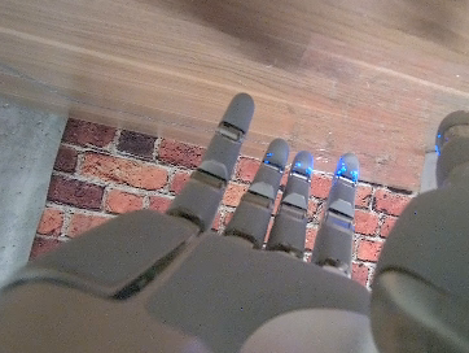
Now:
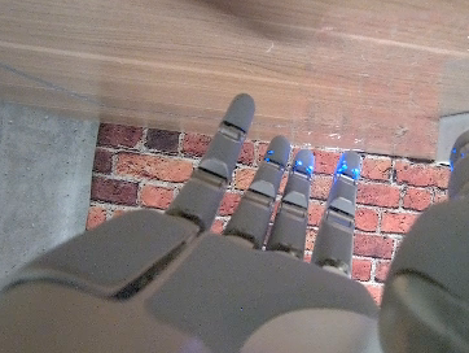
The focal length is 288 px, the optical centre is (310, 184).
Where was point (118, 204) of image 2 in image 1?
[79, 207]
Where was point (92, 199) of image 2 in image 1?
[49, 199]
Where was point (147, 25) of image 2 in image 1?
[137, 21]
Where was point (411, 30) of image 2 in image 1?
[424, 65]
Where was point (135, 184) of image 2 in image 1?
[101, 188]
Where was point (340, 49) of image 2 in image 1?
[345, 75]
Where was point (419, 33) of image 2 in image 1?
[431, 69]
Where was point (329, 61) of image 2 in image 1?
[332, 85]
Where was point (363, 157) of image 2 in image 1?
hidden
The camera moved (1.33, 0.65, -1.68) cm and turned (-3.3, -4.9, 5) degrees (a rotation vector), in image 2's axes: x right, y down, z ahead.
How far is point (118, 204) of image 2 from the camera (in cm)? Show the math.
In image 1: (79, 207)
Lens distortion: small
Corrected for the turn = (79, 207) rotated by (3.3, 4.9, -5) degrees = (120, 207)
Shift in y = 207 - 204 = 3 px, too small to triangulate
Estimated depth: about 76.3 cm
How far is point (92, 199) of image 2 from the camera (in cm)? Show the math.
In image 1: (49, 199)
Lens distortion: small
Corrected for the turn = (49, 199) rotated by (3.3, 4.9, -5) degrees = (93, 202)
Shift in y = 202 - 199 = 3 px, too small to triangulate
Estimated depth: about 75.6 cm
